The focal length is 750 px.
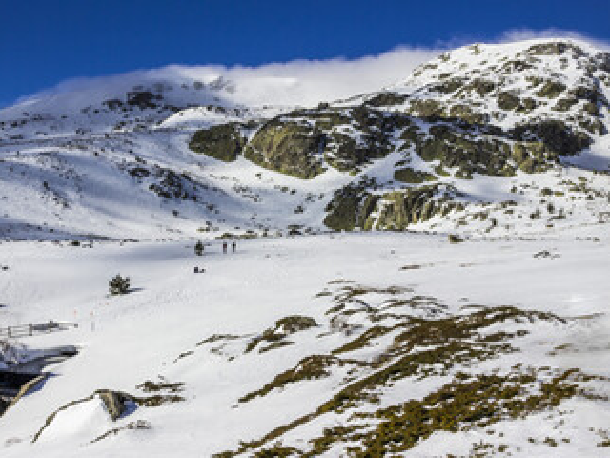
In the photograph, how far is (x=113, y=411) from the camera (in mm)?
18992

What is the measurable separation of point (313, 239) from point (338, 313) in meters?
43.8

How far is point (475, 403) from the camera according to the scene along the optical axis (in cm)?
1305

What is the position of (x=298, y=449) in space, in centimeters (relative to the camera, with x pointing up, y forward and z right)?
(-371, 1258, -13)

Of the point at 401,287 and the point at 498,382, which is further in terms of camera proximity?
the point at 401,287

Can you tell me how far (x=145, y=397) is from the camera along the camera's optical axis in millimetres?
21299

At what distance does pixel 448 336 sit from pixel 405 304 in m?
9.00

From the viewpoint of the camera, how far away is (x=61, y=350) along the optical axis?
38.1m

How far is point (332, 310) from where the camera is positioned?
32.9 metres

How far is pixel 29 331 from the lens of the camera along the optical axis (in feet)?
139

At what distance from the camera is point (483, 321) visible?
73.1 ft

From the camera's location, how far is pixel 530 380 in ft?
46.4

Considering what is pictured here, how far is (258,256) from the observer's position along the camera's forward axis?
64.9 meters

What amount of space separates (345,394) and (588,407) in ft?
18.6

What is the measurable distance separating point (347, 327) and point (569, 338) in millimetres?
9409

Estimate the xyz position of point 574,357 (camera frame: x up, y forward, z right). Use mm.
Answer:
(-2716, 16136, 5661)

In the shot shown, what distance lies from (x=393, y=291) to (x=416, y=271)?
11594 mm

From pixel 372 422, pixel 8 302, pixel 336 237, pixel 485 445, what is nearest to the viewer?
pixel 485 445

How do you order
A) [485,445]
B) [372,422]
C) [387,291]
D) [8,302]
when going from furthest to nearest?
[8,302], [387,291], [372,422], [485,445]

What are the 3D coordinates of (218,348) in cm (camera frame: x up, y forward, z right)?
(-447, 2783, -329)

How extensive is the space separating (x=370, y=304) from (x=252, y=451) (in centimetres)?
2035

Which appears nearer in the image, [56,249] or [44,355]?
[44,355]

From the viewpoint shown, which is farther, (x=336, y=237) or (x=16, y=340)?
(x=336, y=237)
